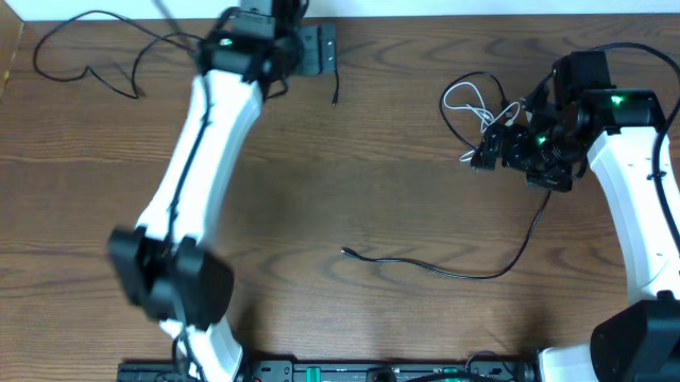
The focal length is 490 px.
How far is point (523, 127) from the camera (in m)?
0.68
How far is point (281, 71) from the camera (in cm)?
56.6
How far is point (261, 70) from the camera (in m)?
0.52
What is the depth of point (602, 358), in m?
0.47
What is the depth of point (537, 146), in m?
0.65
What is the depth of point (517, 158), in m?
0.67
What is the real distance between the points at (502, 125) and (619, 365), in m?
0.36
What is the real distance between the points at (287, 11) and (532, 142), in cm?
36.6
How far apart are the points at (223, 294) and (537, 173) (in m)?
0.45
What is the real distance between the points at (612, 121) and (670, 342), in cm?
21.8
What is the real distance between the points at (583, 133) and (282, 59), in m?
0.35
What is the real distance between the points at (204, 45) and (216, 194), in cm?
16.2
